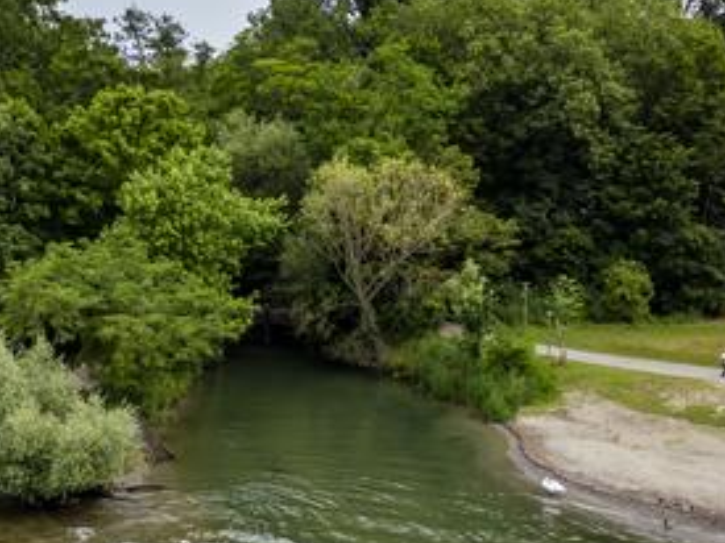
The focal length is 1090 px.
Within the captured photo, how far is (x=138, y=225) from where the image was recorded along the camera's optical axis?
40.7 m

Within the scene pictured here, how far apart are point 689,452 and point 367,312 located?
2008cm

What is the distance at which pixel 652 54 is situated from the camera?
6226 cm

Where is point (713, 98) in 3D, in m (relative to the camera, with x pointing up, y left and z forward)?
(9.81, -19.94, 61.50)

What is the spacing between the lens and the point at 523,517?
1014 inches

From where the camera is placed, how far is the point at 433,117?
58196mm

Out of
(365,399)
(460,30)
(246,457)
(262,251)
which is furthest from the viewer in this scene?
(460,30)

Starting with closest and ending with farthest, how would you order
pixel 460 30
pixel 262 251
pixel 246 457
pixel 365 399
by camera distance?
pixel 246 457, pixel 365 399, pixel 262 251, pixel 460 30

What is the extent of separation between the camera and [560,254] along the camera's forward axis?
58506 mm

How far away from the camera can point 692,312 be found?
58.5m

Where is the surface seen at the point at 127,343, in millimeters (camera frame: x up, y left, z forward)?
(-2142, 6819, 32456)

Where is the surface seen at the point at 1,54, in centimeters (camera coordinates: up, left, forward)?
(1081, 1797, 5688)

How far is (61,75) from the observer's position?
180ft

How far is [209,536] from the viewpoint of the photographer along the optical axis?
78.1ft

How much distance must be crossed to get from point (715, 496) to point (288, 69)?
122 ft

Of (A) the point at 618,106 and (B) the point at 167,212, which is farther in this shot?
(A) the point at 618,106

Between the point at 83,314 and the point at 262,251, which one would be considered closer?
the point at 83,314

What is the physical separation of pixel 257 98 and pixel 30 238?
58.5ft

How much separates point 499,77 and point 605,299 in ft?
45.0

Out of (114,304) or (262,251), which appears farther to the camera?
(262,251)

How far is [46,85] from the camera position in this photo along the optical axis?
183 ft

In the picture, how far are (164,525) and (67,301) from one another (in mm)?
10812

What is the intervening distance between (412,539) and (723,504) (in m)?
7.85
